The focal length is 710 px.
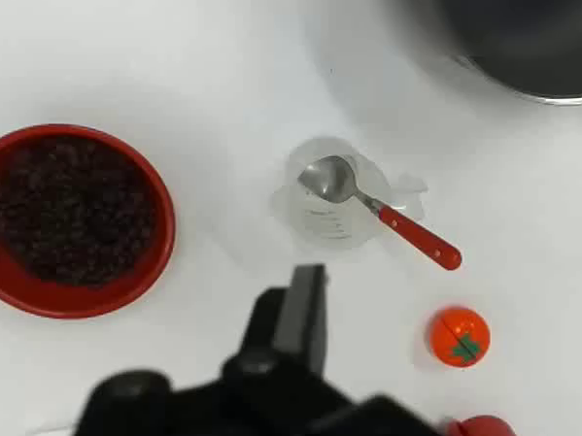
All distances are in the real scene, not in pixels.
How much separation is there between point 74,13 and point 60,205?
0.497ft

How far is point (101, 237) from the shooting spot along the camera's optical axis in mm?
614

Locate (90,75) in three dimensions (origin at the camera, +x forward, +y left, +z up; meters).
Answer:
(0.590, 0.157, 0.114)

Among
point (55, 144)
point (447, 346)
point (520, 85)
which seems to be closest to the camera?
point (520, 85)

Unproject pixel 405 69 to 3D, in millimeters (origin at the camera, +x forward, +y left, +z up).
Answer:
(608, -99, 129)

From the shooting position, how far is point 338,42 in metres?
0.59

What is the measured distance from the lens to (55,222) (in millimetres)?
604

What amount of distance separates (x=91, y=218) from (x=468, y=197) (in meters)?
0.33

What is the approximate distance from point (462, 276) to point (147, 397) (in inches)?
24.00

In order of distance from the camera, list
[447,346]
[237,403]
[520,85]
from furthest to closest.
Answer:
[447,346] > [520,85] > [237,403]

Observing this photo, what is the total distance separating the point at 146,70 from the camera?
59.1 cm

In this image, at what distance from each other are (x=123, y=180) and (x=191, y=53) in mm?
116

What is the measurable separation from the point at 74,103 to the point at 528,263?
440 millimetres

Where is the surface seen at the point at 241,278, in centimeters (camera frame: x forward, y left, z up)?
(66.3, 4.4, -5.5)

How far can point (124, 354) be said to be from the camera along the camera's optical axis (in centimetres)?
68.0

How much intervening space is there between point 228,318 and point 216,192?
12.3 centimetres

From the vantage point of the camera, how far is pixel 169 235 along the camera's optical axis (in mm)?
587

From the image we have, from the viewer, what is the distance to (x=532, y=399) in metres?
0.74

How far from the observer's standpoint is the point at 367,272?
26.56 inches

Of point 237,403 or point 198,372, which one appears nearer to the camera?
point 237,403

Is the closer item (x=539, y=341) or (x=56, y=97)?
(x=56, y=97)

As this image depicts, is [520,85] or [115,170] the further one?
[115,170]

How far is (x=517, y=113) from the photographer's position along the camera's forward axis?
0.63 m
